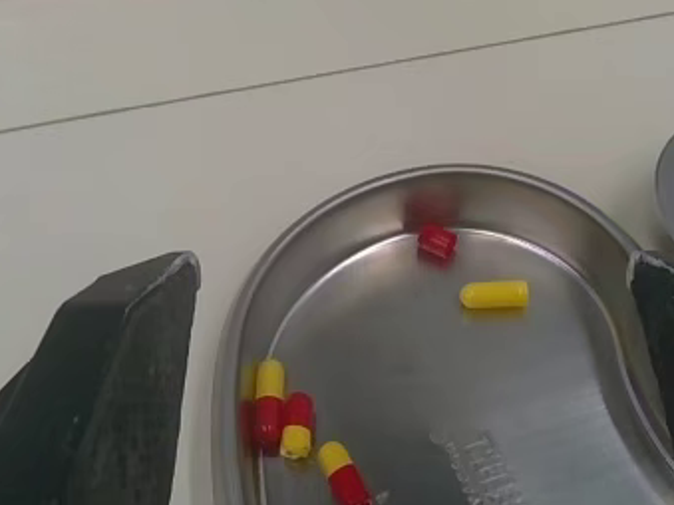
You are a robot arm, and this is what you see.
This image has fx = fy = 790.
What distance is there between pixel (422, 462) and pixel (448, 102)? (Unit: millimeters) Answer in JSON.
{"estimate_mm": 145}
I need the actual distance from pixel (317, 502) to pixel (527, 229), not the on-screen one. (Unit: millimeters) Answer in JSON.
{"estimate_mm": 95}
What is the depth value of pixel (422, 462)? (Unit: millimeters) Answer in JSON.
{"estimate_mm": 193}
which is nearer, pixel (54, 333) or pixel (305, 263)
Answer in JSON.
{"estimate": "pixel (54, 333)"}
In this image, is pixel (448, 102) over 130 mm away from the camera? Answer in JSON.
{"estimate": true}
need distance pixel (54, 333) to pixel (321, 368)
(Unit: millimeters) Answer in JSON.
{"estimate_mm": 139}
From the camera, how far is pixel (317, 502)? (Unit: millimeters) Answer in JSON.
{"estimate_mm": 186}
